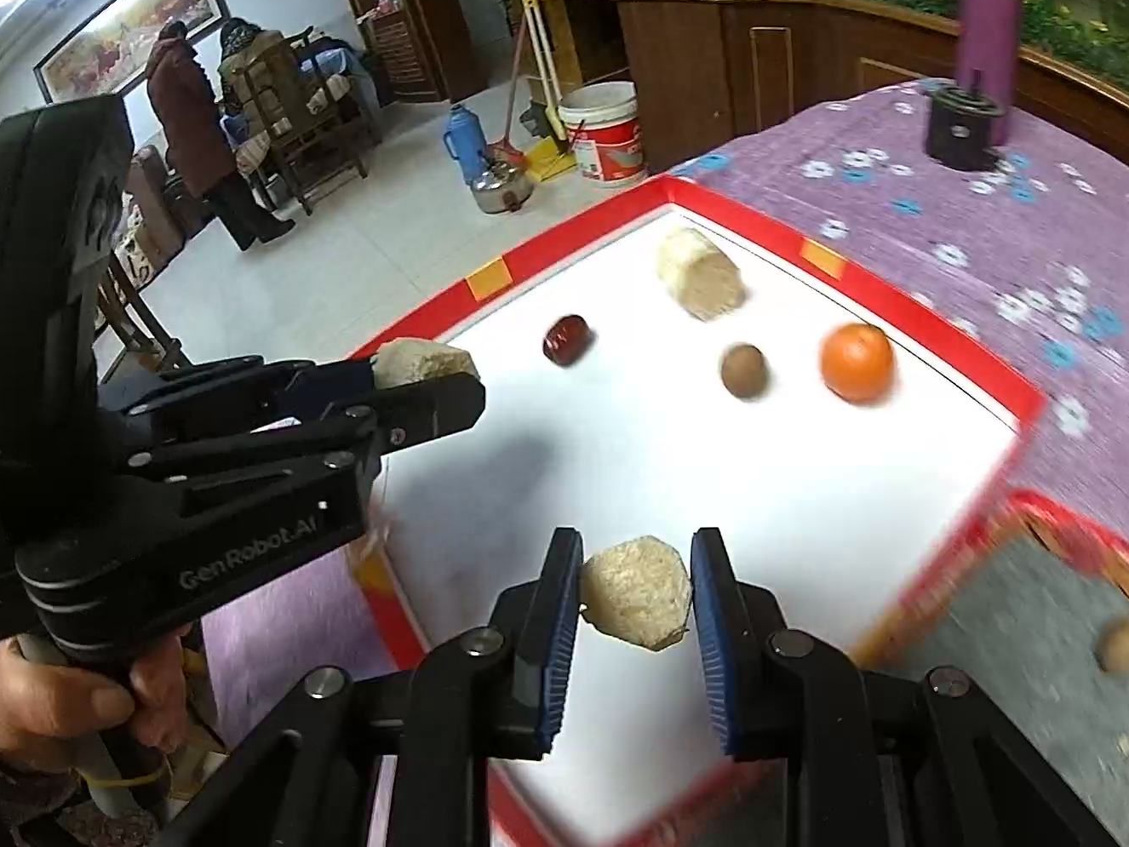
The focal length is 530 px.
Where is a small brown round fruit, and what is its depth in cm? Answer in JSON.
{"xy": [745, 373], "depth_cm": 21.5}
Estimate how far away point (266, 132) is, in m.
1.895
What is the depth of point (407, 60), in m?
2.937
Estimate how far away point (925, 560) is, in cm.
17.1
